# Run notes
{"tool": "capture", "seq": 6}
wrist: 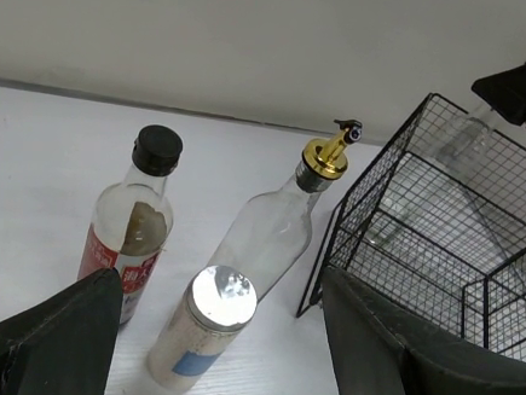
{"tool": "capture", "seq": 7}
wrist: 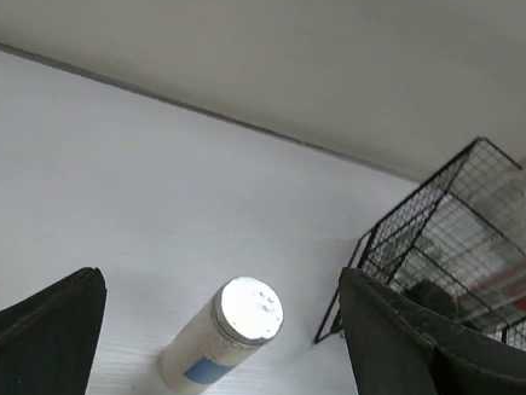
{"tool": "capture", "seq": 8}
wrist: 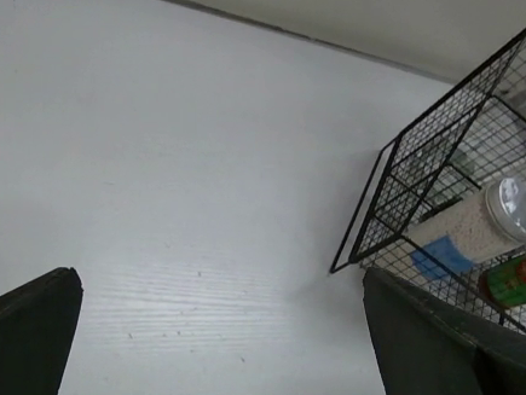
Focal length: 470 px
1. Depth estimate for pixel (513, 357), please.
78 millimeters.
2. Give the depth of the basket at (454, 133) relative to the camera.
485 millimeters.
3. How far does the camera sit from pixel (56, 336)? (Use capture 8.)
124 millimeters.
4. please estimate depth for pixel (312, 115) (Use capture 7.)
797 millimeters.
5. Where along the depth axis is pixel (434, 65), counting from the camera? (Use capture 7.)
755 millimeters.
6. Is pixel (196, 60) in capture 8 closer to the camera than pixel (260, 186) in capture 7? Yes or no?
Yes.
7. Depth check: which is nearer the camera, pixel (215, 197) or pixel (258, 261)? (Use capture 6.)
Pixel (258, 261).
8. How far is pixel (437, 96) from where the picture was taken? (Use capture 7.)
806 millimeters.
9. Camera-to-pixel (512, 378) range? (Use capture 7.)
63 millimeters.
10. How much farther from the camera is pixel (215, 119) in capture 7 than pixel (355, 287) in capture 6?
613 millimeters.
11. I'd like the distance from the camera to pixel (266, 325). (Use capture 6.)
553 millimeters.
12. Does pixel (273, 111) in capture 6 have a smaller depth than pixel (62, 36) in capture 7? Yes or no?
No.
